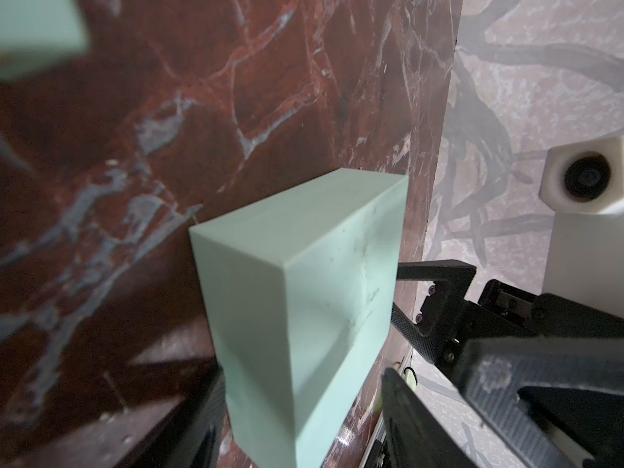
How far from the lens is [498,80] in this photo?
0.372 metres

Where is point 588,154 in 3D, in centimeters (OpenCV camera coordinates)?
(13.0, -3.5, 12.8)

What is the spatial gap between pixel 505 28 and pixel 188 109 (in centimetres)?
46.0

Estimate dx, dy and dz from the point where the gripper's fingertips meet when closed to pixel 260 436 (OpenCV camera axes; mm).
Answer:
(-15, 16, -4)

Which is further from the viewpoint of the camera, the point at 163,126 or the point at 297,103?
the point at 297,103

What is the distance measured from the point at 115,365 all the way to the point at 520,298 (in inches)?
8.11

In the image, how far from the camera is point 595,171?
127mm

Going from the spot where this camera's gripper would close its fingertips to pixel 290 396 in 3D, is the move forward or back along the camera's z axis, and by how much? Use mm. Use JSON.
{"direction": "back", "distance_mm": 23}

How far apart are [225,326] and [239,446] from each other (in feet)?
0.204

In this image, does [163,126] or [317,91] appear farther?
[317,91]

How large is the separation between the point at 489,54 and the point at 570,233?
1.125ft

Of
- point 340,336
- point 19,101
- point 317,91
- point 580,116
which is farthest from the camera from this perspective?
point 580,116

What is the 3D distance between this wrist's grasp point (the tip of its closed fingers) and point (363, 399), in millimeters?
239

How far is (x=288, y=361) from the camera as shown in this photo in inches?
2.67

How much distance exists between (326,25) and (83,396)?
140 mm

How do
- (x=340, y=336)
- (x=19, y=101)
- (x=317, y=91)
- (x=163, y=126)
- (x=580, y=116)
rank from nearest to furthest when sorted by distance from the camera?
(x=19, y=101) < (x=163, y=126) < (x=340, y=336) < (x=317, y=91) < (x=580, y=116)

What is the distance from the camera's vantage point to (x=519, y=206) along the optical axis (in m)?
0.405

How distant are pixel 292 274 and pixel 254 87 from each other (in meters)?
0.060

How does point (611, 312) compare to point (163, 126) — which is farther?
point (611, 312)

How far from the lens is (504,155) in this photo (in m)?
0.395

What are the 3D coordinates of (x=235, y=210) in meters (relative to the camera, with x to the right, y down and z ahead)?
(-0.026, -0.007, 0.086)

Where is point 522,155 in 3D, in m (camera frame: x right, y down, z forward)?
(0.299, -0.105, 0.384)

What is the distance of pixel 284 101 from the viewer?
97mm

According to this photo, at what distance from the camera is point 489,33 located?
362 millimetres

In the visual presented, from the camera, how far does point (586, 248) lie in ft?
0.432

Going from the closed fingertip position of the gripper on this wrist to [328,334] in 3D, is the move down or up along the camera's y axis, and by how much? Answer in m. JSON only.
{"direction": "up", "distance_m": 0.021}

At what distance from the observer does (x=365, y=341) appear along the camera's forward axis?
0.117 metres
